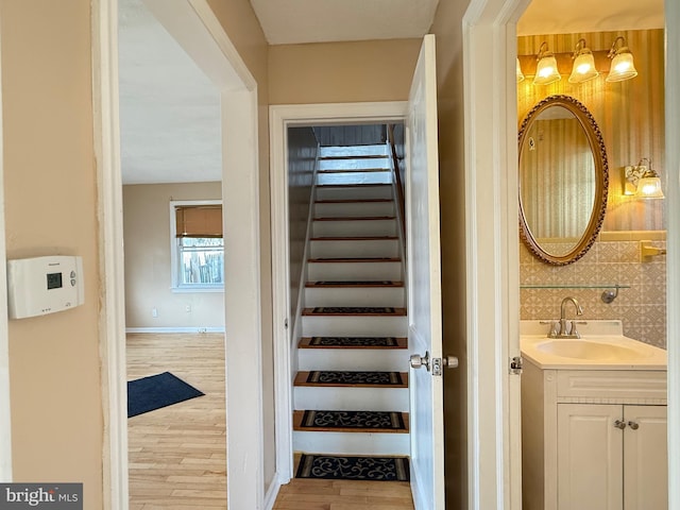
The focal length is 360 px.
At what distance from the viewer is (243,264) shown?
1.67 meters

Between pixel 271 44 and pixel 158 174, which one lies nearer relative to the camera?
pixel 271 44

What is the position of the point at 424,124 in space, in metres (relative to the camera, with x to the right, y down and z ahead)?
(0.30, -0.47, 1.30)

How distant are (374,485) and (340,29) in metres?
2.45

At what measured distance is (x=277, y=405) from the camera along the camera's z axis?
2037 millimetres

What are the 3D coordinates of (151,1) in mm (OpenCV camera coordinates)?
(-542, -729, 1046)

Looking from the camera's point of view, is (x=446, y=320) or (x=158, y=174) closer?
(x=446, y=320)

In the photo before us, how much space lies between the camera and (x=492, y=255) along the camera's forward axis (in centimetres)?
120

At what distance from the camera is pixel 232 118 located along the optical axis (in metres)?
1.66

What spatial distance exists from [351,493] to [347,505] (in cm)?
8

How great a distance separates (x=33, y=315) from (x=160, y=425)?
109 inches

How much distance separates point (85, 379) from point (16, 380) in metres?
0.15

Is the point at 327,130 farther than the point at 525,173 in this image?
Yes

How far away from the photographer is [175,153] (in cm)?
429

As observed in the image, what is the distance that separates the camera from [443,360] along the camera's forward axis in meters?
1.27

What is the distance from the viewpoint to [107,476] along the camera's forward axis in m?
0.72

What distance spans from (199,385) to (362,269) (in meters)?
2.05

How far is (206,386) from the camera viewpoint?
3652mm

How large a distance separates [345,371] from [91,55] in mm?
2307

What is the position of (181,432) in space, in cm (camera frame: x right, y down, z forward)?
(-119, 133, 272)

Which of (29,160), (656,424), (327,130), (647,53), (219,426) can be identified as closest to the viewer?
(29,160)

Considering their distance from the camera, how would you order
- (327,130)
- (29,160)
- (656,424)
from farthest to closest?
(327,130) → (656,424) → (29,160)

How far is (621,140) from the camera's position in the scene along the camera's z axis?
5.99 ft
